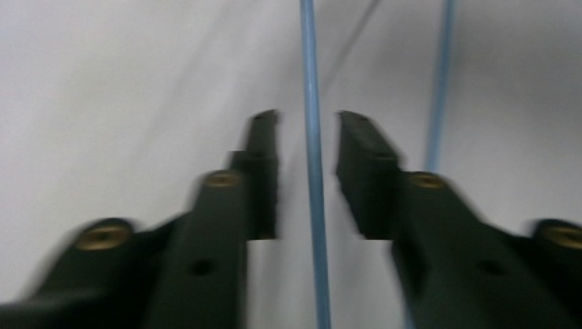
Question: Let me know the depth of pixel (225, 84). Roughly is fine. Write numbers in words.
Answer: one hundred fifty-eight millimetres

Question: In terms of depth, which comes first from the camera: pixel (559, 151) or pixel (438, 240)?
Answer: pixel (438, 240)

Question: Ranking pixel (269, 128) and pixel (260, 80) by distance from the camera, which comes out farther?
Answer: pixel (260, 80)

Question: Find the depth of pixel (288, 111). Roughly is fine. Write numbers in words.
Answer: one hundred fifty-five millimetres

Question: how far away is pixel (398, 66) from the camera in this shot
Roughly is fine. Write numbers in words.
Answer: one hundred sixty-eight millimetres

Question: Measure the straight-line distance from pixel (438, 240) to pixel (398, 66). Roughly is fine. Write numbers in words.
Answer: one hundred thirty-two millimetres

